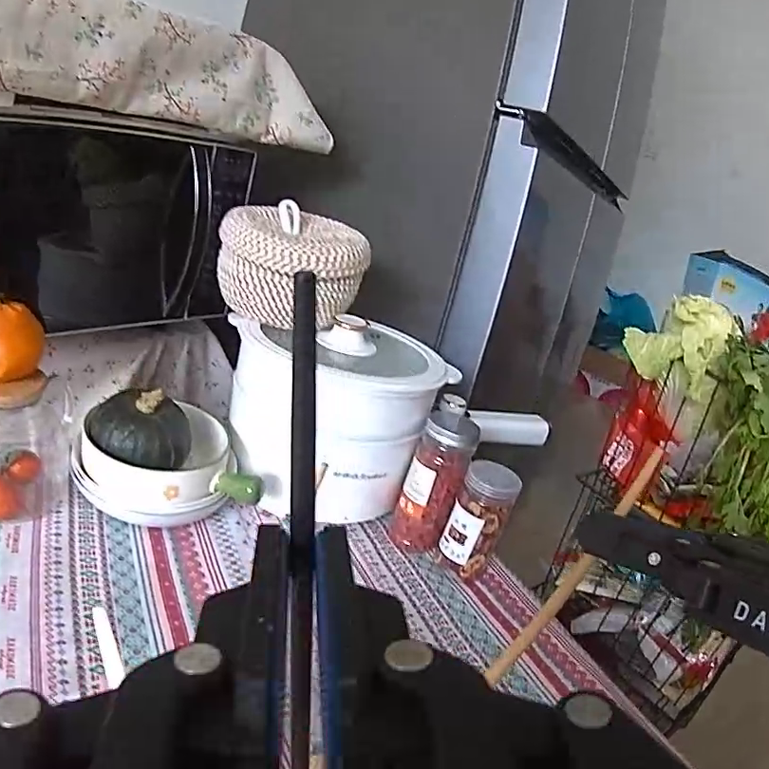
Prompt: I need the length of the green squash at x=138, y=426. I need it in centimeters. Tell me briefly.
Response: Measured end to end, the green squash at x=138, y=426 is approximately 10.6 cm.

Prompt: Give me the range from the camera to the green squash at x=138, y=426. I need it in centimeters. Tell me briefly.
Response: The green squash at x=138, y=426 lies at roughly 53.2 cm from the camera.

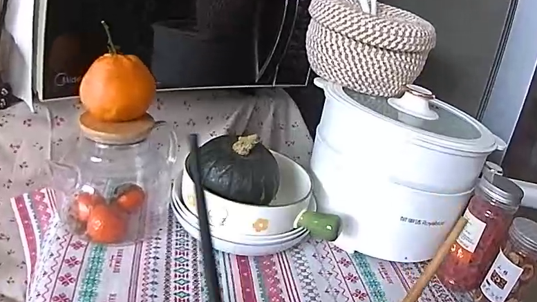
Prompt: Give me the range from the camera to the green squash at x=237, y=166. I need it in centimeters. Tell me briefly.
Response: The green squash at x=237, y=166 lies at roughly 44.7 cm from the camera.

